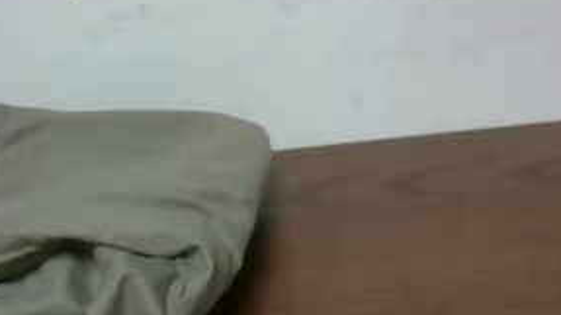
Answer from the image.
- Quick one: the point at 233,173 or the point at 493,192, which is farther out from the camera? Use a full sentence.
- Given the point at 493,192 and the point at 233,173, the farther one from the lens is the point at 493,192.
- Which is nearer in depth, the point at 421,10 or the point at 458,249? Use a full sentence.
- Comparing the point at 421,10 with the point at 458,249, the nearer to the camera is the point at 458,249.
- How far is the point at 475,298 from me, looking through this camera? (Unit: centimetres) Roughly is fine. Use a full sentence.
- The camera is separated from the point at 475,298 by 38 centimetres.
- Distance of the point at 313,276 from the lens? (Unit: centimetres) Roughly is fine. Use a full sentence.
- In camera coordinates, the point at 313,276 has a depth of 43 centimetres.
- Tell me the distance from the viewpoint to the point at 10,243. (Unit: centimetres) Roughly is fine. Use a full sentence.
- The depth of the point at 10,243 is 31 centimetres.
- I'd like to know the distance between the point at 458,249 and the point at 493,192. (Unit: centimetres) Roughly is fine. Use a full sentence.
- Between the point at 458,249 and the point at 493,192, the distance is 9 centimetres.
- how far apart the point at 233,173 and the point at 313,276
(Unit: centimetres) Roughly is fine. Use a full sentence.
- The segment joining the point at 233,173 and the point at 313,276 has a length of 9 centimetres.
